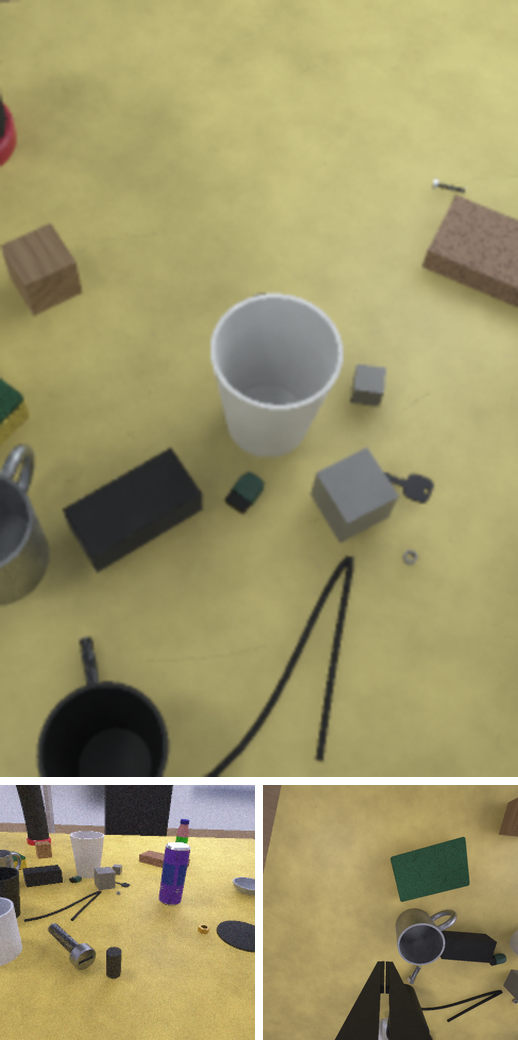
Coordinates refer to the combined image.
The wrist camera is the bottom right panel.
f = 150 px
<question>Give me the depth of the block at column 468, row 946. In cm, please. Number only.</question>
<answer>27.7</answer>
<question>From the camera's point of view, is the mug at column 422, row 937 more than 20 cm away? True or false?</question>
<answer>True.</answer>
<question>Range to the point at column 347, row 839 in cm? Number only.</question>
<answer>25.5</answer>
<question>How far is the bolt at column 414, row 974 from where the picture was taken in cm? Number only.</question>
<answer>32.4</answer>
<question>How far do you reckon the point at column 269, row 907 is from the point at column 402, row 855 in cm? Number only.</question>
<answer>27.1</answer>
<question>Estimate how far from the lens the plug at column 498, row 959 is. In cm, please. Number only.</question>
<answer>31.0</answer>
